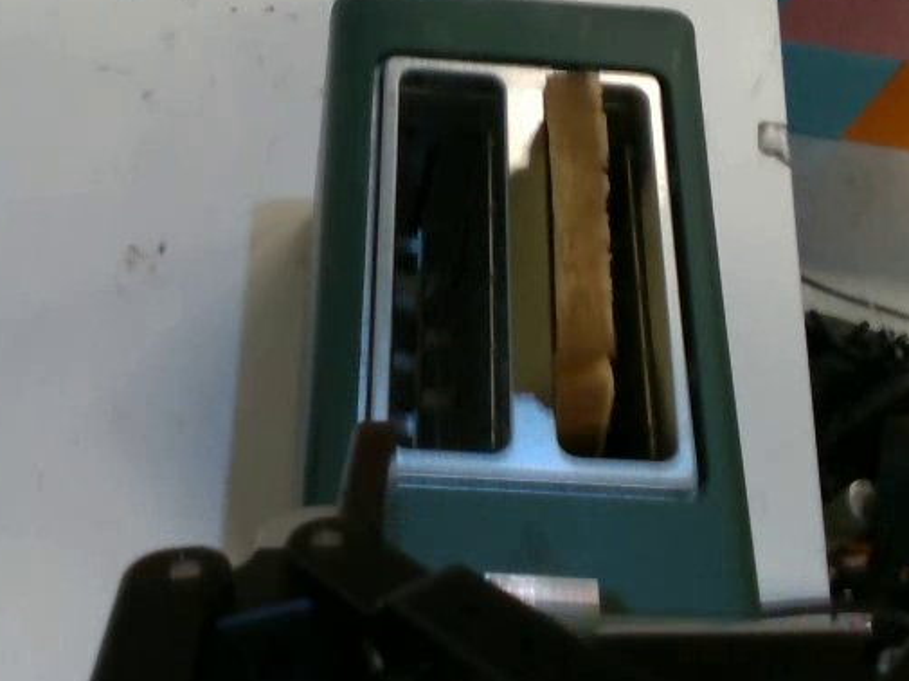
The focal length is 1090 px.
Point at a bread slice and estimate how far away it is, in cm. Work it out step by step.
Pixel: (584, 337)
Edges: (553, 264), (609, 262)
Span in the image = sqrt((609 - 553)^2 + (264 - 262)^2) = 56 px
Actual span: about 1.4 cm
Depth = focal length * actual span / span in the image = 1090 * 1.4 / 56 = 27.2 cm
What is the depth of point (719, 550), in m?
0.30
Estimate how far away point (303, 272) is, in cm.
48.7
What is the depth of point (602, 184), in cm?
28.1
